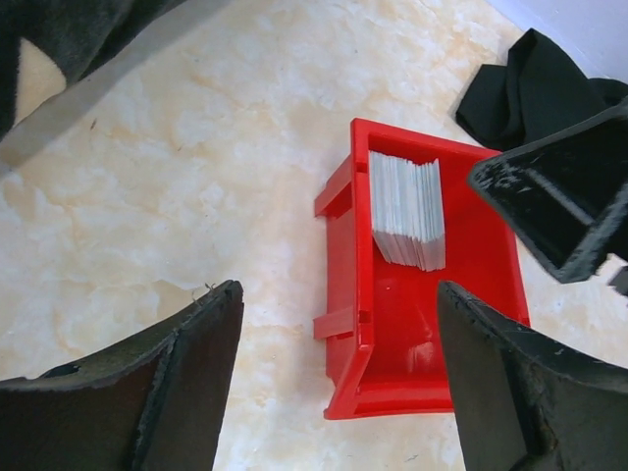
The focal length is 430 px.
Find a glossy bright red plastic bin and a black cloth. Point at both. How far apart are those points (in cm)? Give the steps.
Glossy bright red plastic bin: at (392, 388), depth ≈ 25.6 cm
Black cloth: at (534, 95), depth ≈ 43.4 cm
Gap in the image plane ≈ 29.1 cm
Depth gap = 43.4 - 25.6 = 17.8 cm
Straight-line distance = √(gap in the image plane² + depth gap²) = √(29.1² + 17.8²) = 34.1 cm
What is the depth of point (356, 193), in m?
0.248
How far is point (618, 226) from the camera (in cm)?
15.1
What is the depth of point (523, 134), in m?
0.412
